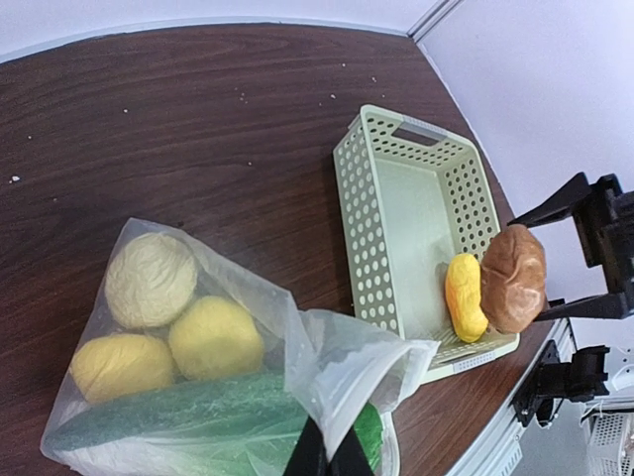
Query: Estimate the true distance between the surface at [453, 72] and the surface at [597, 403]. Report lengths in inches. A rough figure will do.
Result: ~35in
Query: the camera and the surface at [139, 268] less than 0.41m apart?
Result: Yes
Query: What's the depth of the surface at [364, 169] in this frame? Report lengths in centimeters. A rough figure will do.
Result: 34cm or so.
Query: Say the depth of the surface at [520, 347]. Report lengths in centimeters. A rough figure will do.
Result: Maybe 51cm.
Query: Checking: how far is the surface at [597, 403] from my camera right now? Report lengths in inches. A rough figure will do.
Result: Estimated at 23in.
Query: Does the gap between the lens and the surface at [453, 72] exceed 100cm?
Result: No
